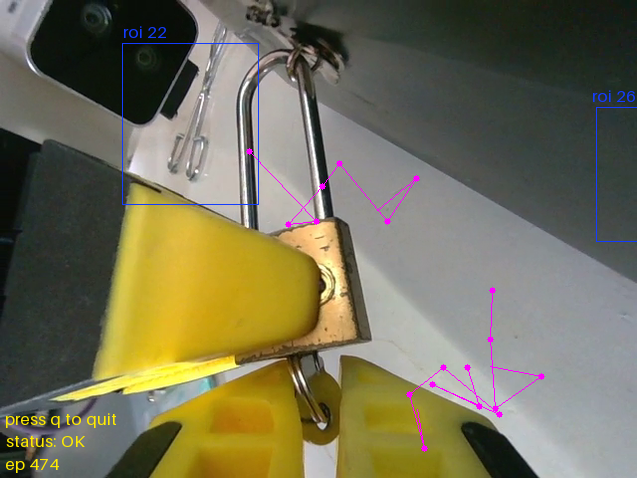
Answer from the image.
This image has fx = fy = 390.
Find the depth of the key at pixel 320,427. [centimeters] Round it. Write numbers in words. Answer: eight centimetres
